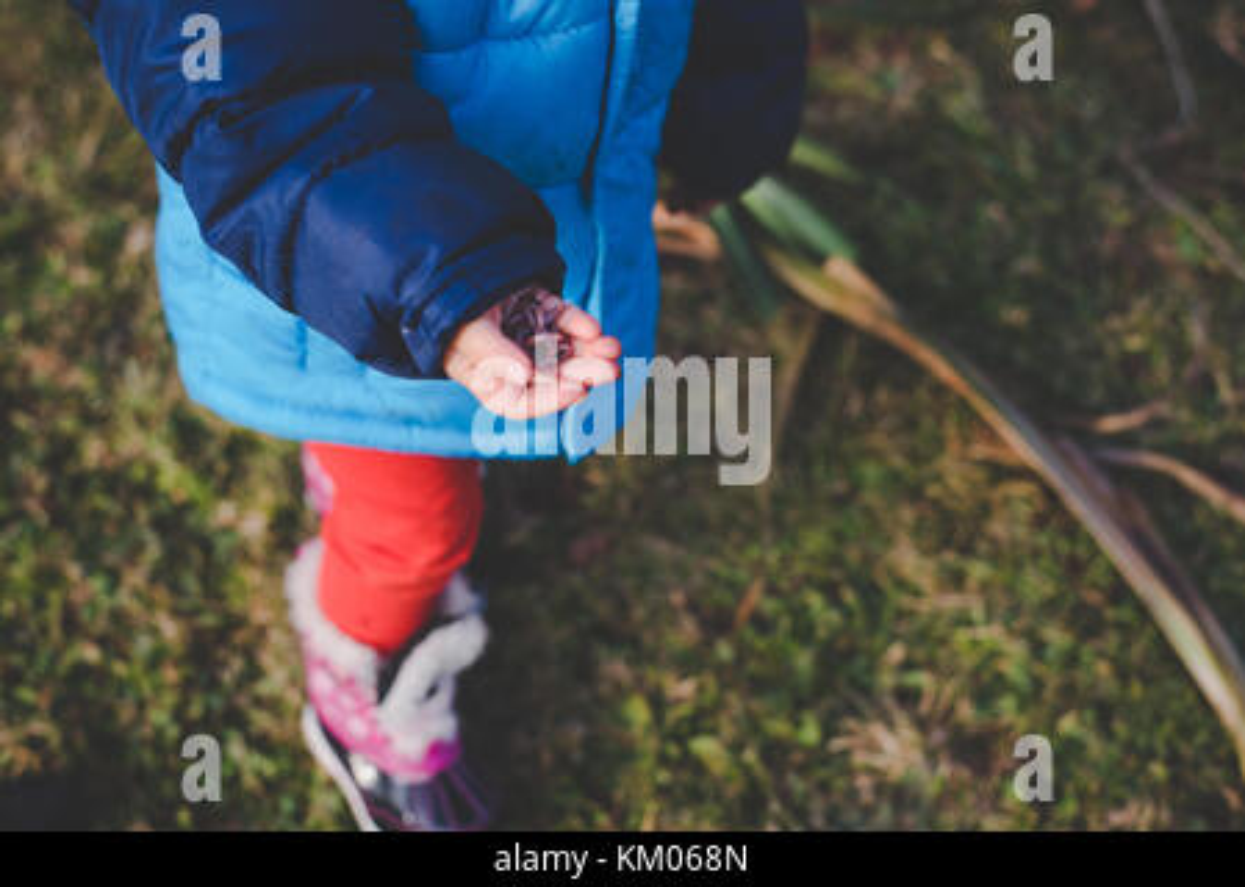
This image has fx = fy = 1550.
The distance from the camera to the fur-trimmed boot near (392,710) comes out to 34.8 inches.
